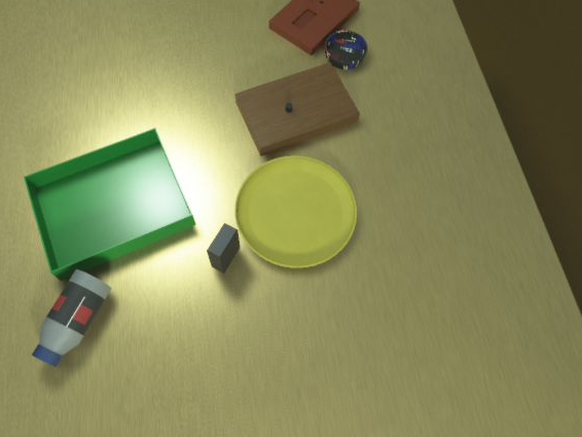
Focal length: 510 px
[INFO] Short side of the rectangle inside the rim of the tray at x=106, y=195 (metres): 0.136 metres
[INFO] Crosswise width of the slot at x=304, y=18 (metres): 0.019 metres
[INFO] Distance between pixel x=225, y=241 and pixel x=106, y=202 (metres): 0.190 metres
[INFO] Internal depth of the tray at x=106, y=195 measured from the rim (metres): 0.031 metres
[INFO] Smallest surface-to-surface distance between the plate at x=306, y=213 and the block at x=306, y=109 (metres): 0.017 metres
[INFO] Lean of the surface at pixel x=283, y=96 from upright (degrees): 90°
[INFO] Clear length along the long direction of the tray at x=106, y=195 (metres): 0.174 metres
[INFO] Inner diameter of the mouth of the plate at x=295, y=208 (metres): 0.151 metres
